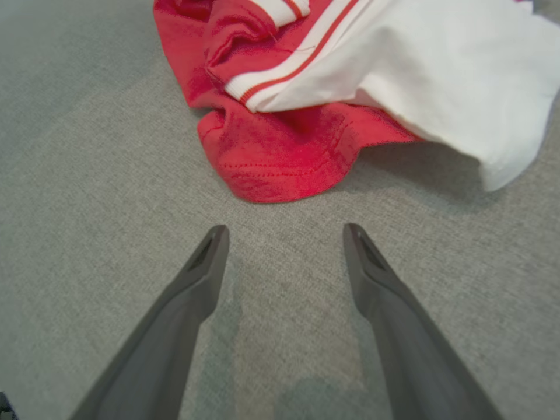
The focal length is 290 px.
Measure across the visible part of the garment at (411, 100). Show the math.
True size ≈ 16.1 cm
Edges: (188, 100), (552, 100)
Size in the image = 552 − 188 = 364 px
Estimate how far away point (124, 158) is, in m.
0.168
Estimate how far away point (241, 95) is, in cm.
12.5
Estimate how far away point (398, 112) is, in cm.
10.0
